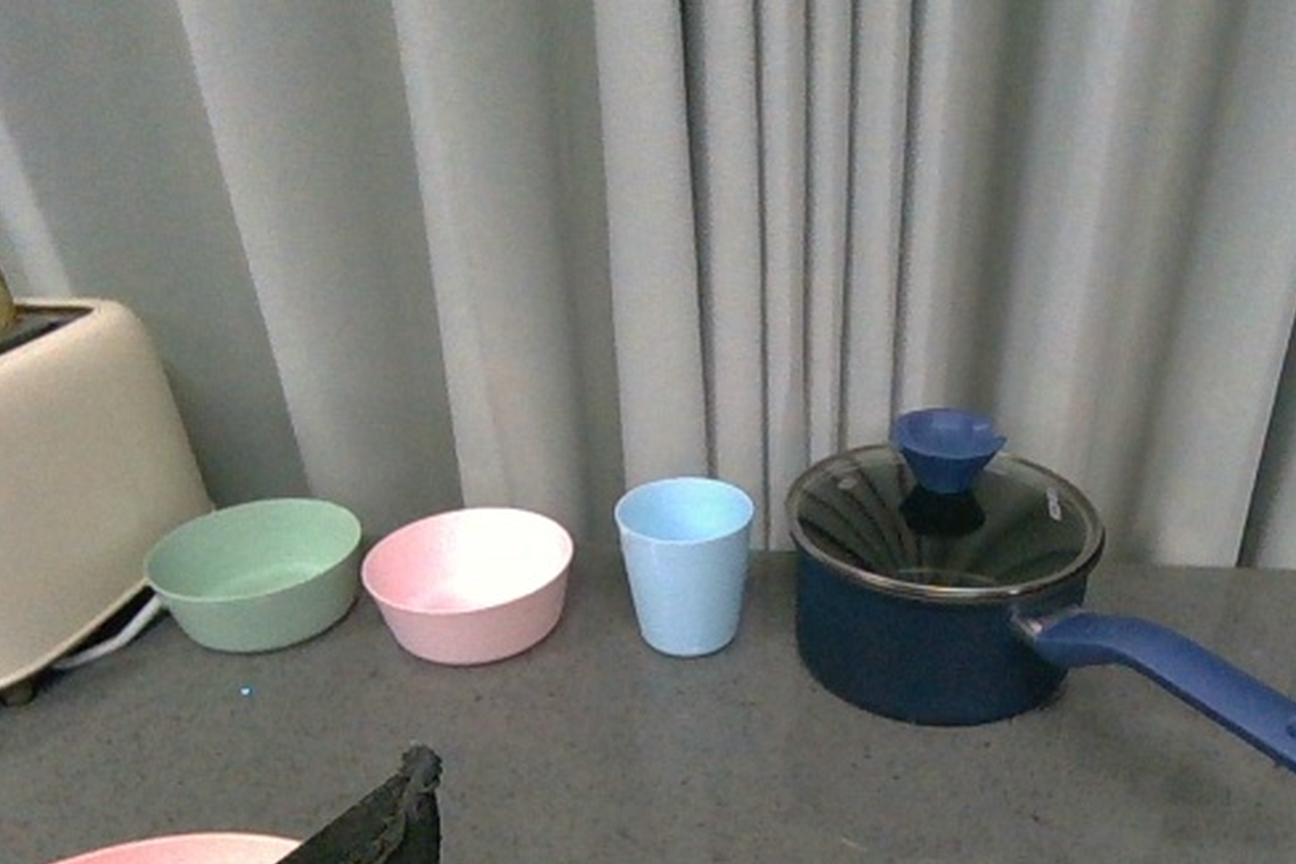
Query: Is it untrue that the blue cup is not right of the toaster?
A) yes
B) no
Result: A
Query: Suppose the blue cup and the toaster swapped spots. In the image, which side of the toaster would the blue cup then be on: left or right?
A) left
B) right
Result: A
